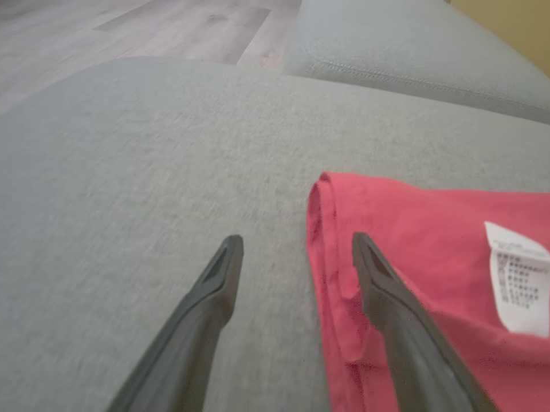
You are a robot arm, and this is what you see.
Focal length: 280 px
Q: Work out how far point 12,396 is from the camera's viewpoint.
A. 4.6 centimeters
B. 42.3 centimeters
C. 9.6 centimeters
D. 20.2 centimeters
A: C
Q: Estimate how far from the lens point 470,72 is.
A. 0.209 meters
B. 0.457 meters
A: B
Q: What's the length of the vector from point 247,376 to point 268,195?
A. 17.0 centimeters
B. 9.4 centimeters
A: B
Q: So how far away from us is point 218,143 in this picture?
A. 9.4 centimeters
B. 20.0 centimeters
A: B
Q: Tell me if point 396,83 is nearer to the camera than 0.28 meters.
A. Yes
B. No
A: B
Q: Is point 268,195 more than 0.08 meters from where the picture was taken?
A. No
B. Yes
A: B
